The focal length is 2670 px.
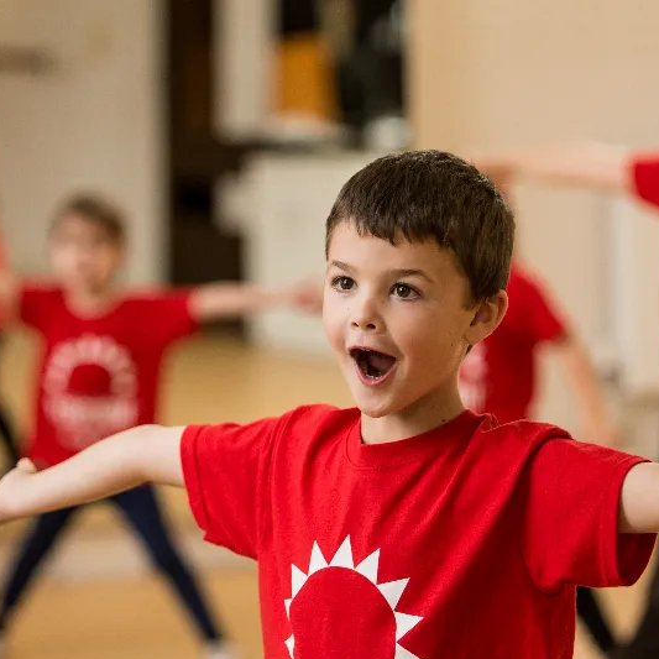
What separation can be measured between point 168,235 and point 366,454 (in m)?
9.33

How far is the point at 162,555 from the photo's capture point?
4.63 m

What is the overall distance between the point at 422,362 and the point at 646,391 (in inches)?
188

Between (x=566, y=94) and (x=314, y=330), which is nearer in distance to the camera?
(x=566, y=94)

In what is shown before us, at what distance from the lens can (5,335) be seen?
9.60 m

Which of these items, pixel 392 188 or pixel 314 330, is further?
pixel 314 330

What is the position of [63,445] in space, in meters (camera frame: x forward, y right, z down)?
(4.66, -0.46, 0.20)

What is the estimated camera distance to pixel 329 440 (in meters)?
2.13

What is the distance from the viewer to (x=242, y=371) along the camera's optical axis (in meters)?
9.10

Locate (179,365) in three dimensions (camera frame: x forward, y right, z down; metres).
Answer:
(9.32, -0.52, 0.13)

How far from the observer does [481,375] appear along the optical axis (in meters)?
4.32

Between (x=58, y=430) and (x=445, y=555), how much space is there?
9.16 feet

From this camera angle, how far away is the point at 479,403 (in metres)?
4.32

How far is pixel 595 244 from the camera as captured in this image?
671cm

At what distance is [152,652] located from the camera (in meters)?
5.01

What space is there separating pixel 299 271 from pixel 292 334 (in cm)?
25

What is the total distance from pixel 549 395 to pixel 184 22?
4728mm

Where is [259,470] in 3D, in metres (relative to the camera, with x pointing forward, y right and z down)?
(2.15, -0.06, 0.11)

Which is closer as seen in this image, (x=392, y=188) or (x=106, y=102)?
(x=392, y=188)

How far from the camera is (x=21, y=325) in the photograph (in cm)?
491

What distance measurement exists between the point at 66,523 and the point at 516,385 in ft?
2.93

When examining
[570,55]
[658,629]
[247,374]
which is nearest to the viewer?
[658,629]

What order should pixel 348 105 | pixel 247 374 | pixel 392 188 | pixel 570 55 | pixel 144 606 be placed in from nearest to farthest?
pixel 392 188
pixel 144 606
pixel 570 55
pixel 247 374
pixel 348 105
